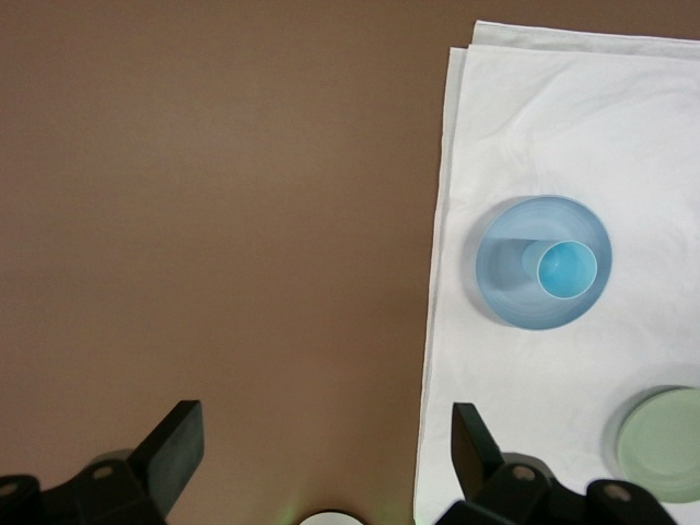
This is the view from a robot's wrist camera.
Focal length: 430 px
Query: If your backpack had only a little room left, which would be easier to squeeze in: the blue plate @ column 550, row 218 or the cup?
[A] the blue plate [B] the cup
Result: B
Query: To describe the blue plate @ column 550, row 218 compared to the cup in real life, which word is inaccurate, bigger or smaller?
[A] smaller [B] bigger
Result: A
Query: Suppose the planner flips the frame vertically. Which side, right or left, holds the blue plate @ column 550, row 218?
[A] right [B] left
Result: A
